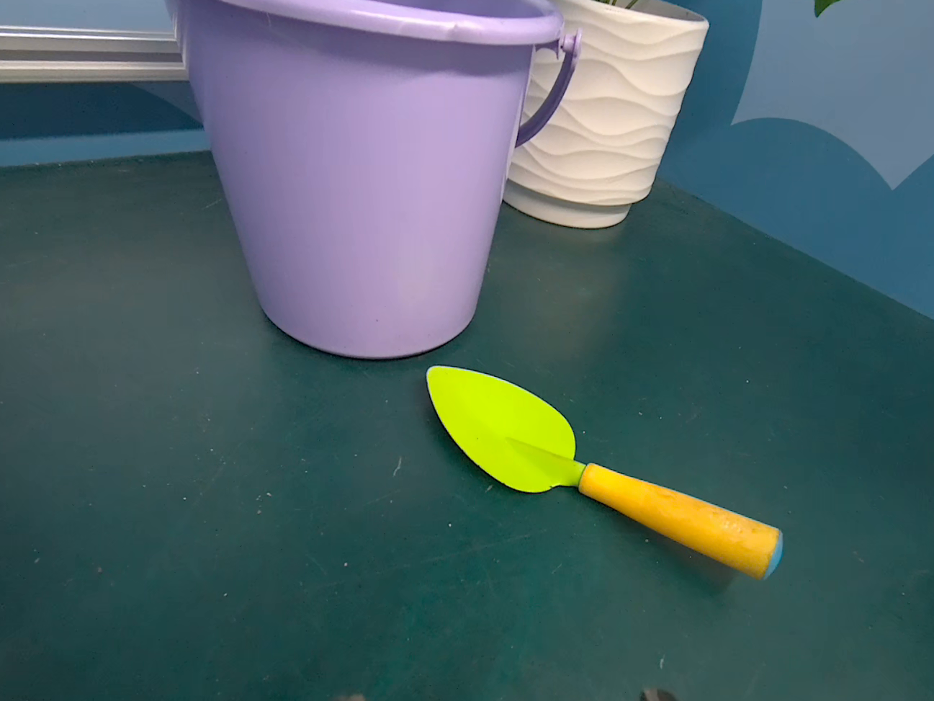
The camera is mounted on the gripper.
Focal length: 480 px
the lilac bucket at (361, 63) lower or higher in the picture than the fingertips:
higher
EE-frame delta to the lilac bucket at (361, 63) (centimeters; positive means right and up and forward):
-5.8, 11.9, 17.2
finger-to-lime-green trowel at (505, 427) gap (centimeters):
18.7
